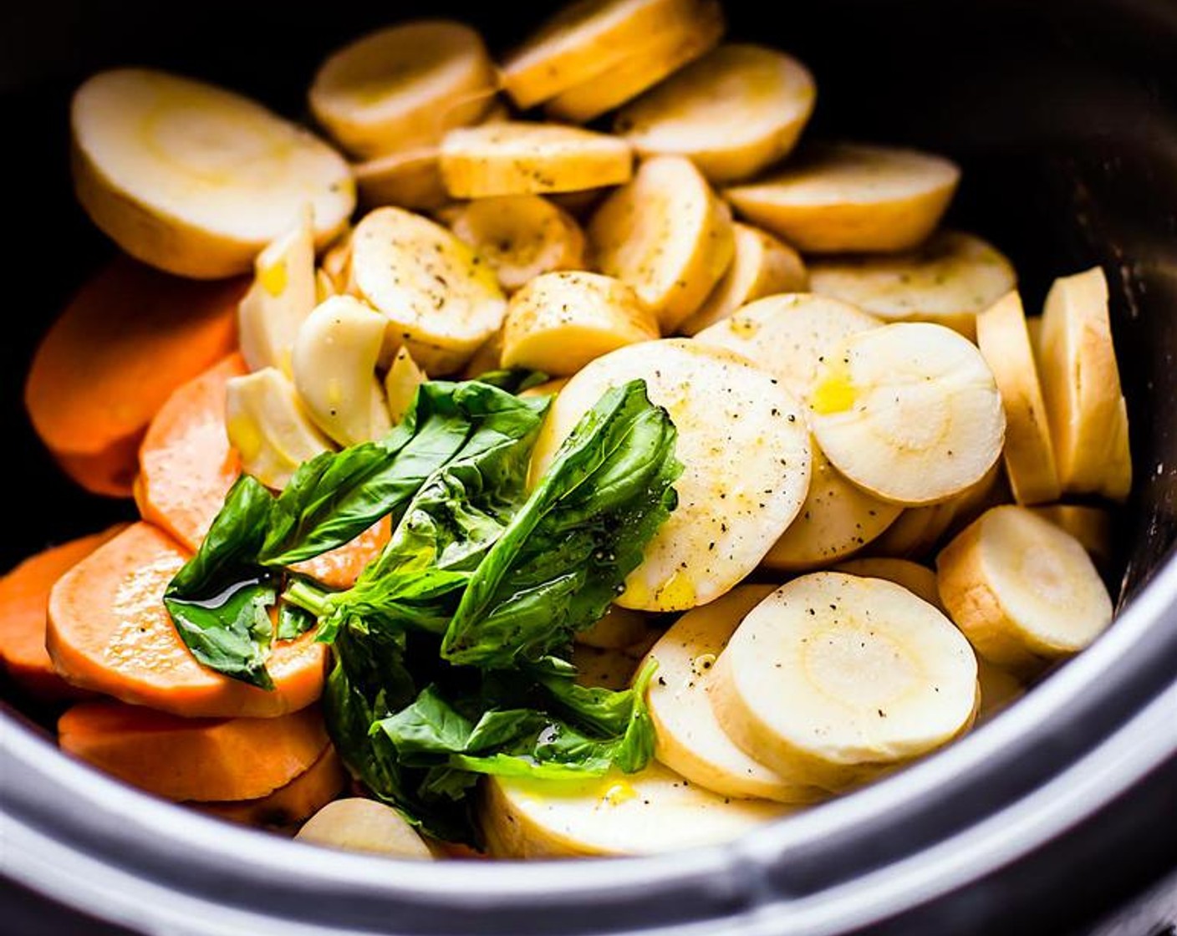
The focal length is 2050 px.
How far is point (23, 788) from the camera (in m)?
0.295
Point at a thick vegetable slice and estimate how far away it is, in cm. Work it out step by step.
Location: (613, 816)
Edges: (484, 818), (787, 811)
Apparent span = √((787 − 484)² + (818 − 811)²) = 303 px
True span ≈ 4.9 cm
Distance from the camera = focal length × true span ÷ apparent span = 2050 × 4.9 ÷ 303 = 33.2 cm
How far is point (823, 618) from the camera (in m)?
0.344
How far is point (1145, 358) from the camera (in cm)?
38.0
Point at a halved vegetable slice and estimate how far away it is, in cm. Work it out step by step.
Location: (198, 172)
Edges: (73, 137), (349, 215)
Apparent span = √((349 − 73)² + (215 − 137)²) = 287 px
True span ≈ 5.8 cm
Distance from the camera = focal length × true span ÷ apparent span = 2050 × 5.8 ÷ 287 = 41.4 cm
